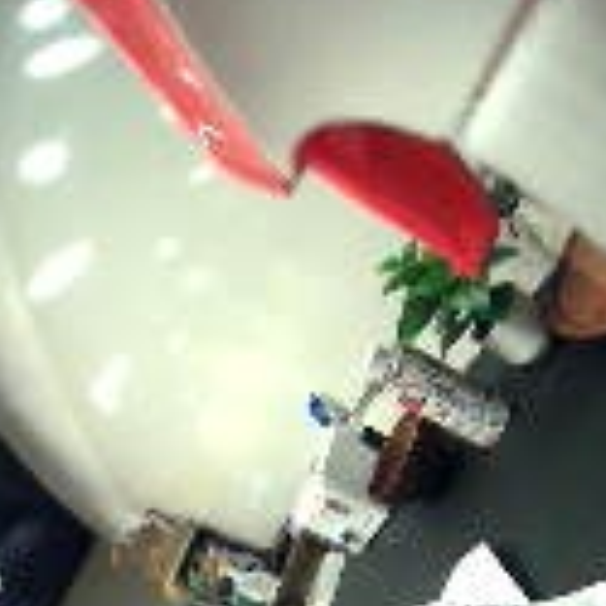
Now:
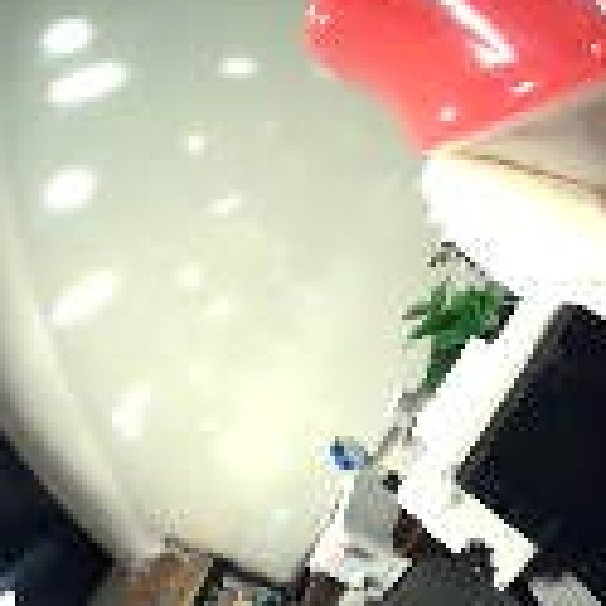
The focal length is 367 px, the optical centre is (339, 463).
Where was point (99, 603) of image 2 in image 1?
[84, 581]
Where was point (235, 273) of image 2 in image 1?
[210, 238]
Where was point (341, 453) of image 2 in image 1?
[318, 408]
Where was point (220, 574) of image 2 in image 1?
[203, 543]
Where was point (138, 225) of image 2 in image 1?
[113, 193]
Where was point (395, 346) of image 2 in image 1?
[369, 301]
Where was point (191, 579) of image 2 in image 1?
[174, 548]
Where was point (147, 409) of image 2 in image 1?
[125, 379]
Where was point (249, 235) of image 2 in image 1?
[224, 199]
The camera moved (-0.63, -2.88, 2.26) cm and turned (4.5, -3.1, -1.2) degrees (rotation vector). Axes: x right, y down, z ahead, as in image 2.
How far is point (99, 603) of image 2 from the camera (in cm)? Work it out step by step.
Same point in image 1: (84, 581)
Lens distortion: too large to triangulate
Depth by eye ≈ 557.9 cm
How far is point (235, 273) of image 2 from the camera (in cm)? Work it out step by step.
Same point in image 1: (210, 238)
Lens distortion: too large to triangulate
Depth by eye ≈ 71.2 cm
